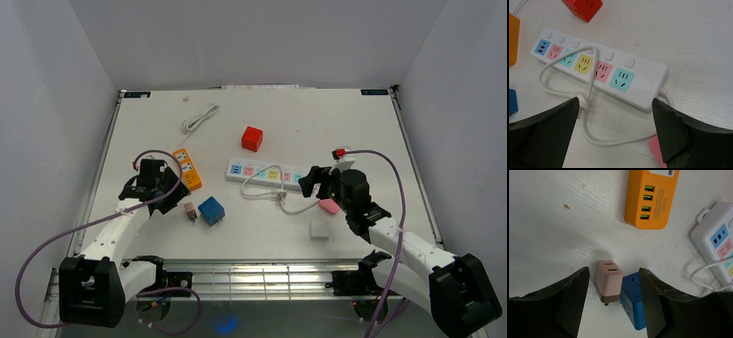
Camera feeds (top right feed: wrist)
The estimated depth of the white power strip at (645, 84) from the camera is 21 cm.
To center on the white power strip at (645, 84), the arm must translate right.
